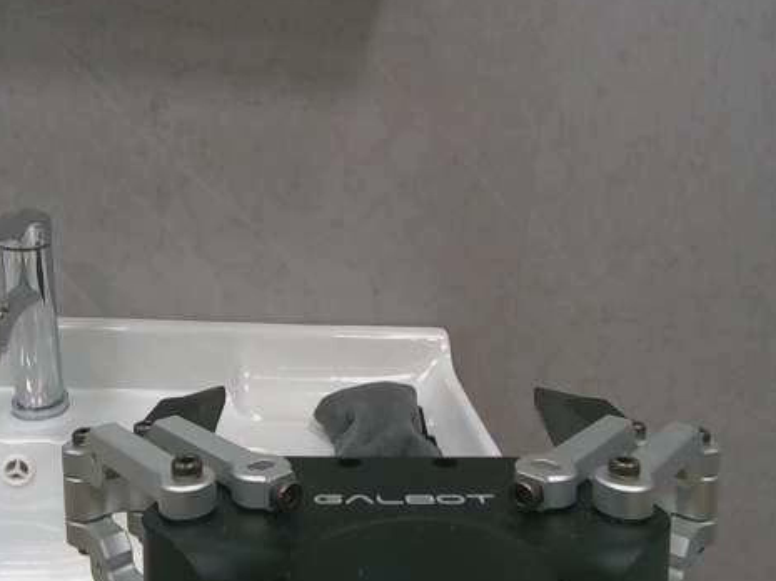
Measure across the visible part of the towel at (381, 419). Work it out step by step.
Actual span ≈ 9.8 cm
Edges: (316, 421), (424, 418)
Span in the image = √((424 - 316)² + (421 - 418)²) = 108 px
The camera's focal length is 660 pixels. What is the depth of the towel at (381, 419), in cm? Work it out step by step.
Distance = focal length · actual span / span in the image = 660 · 9.8 / 108 = 59.9 cm
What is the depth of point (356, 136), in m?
0.65
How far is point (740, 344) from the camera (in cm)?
76.2
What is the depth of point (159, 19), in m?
0.60
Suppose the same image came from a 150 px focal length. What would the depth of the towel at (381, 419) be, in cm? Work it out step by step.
Distance = focal length · actual span / span in the image = 150 · 9.8 / 108 = 13.6 cm
